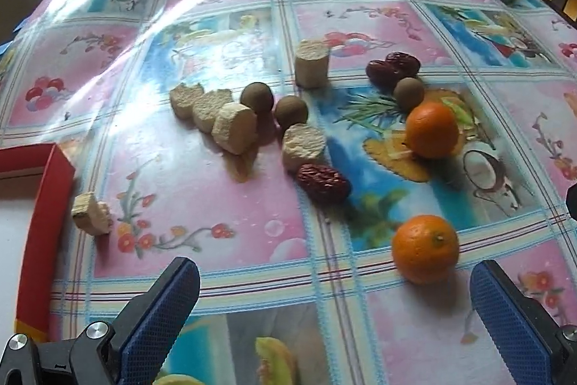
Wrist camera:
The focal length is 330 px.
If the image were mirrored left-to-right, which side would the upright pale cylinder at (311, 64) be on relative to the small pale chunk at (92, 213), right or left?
Left.

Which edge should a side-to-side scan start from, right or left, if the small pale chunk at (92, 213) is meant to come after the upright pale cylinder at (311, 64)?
Right.

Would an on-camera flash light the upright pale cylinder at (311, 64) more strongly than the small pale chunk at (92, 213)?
No.

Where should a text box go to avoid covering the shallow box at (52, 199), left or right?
Right.

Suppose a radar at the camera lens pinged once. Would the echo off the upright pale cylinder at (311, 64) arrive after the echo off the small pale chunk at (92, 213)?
Yes.

